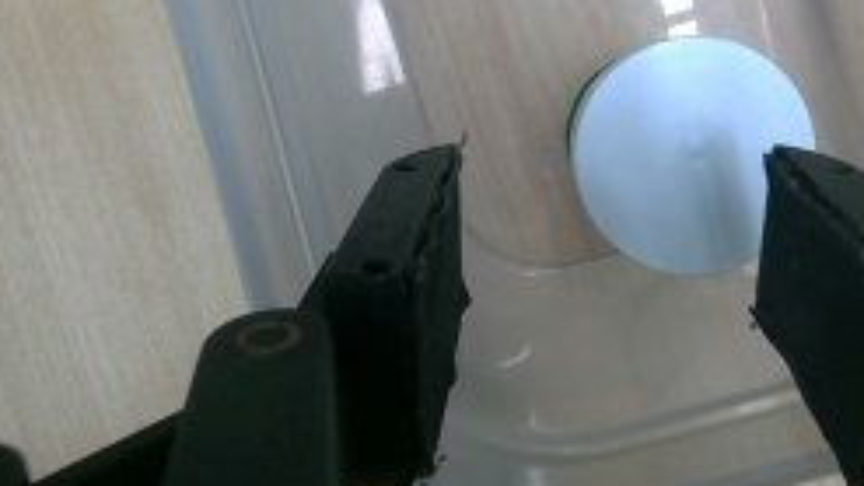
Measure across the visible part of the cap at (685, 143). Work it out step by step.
True span ≈ 3.4 cm
Endpoints: (629, 253), (738, 42)
Span in pixels = √((738 − 629)² + (253 − 42)²) = 237 px
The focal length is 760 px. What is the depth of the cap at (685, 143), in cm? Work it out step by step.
Depth = focal length × true span ÷ span in pixels = 760 × 3.4 ÷ 237 = 10.9 cm
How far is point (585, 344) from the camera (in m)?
0.187
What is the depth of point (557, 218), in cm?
18.5
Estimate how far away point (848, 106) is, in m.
0.183
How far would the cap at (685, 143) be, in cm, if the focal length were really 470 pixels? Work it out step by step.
Depth = focal length × true span ÷ span in pixels = 470 × 3.4 ÷ 237 = 6.7 cm
